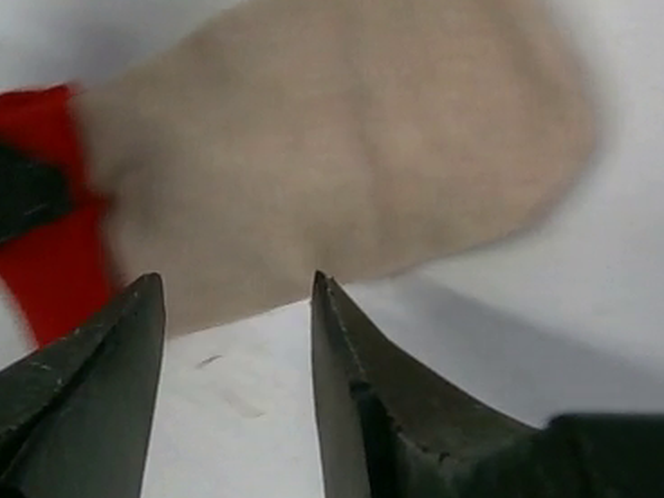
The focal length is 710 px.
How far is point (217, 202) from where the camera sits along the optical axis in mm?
198

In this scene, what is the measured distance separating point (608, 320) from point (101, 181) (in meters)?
0.140

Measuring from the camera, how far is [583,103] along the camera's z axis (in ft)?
0.538

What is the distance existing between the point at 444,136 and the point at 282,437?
0.318 ft

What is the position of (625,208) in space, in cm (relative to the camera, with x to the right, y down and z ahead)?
(6.5, -0.9, 16.6)

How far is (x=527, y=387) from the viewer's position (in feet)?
0.594

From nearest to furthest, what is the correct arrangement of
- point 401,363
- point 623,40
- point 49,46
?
point 401,363
point 623,40
point 49,46

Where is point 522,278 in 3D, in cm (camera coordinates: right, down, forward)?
(4.5, 0.7, 17.6)

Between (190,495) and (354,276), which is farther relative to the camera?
(190,495)

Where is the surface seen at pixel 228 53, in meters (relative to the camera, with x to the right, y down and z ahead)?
(-0.028, -0.053, 0.189)

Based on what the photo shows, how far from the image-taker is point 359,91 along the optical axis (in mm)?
180

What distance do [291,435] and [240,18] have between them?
0.384 feet

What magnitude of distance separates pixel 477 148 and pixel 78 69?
0.120 meters

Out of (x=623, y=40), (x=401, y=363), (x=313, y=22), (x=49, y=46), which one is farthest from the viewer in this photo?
(x=49, y=46)

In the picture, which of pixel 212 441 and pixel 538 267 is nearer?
pixel 538 267

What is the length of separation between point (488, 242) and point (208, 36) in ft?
0.302

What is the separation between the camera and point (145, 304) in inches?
4.97

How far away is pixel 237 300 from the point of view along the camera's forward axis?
0.664ft

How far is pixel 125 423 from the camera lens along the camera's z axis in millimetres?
109

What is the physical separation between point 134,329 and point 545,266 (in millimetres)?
101

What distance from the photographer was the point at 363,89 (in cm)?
17.9

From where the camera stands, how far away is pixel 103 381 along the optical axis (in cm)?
9.4

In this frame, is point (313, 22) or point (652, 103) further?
point (313, 22)
